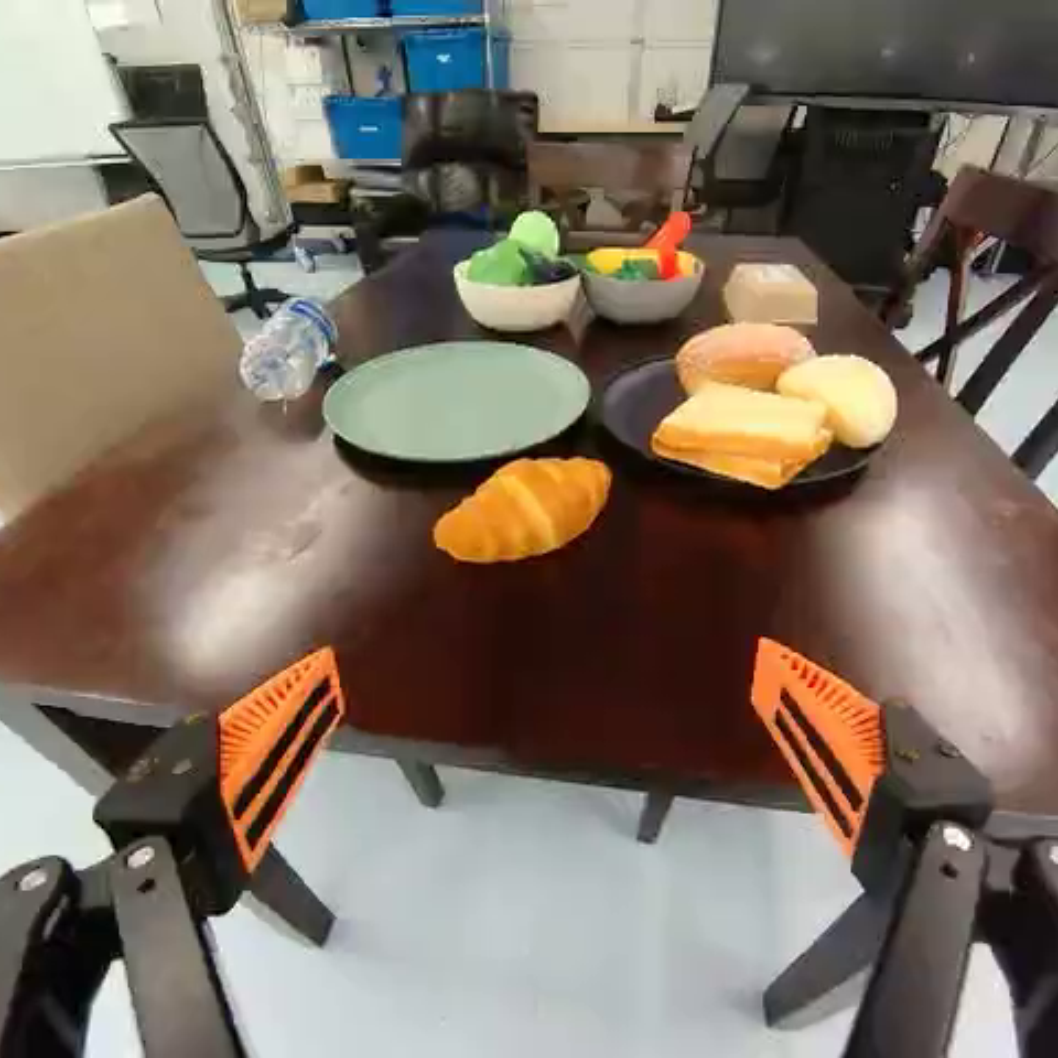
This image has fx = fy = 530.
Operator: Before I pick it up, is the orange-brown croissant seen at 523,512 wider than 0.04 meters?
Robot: yes
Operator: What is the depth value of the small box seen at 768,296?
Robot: Approximately 60.8 centimeters.
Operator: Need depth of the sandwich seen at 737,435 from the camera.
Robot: It's about 38.8 centimeters away.
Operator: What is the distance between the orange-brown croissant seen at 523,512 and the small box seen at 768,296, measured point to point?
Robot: They're about 46.4 centimeters apart.
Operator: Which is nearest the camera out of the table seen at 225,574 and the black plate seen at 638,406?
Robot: the table
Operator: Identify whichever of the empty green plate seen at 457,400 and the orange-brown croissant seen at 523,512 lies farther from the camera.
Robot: The empty green plate is more distant.
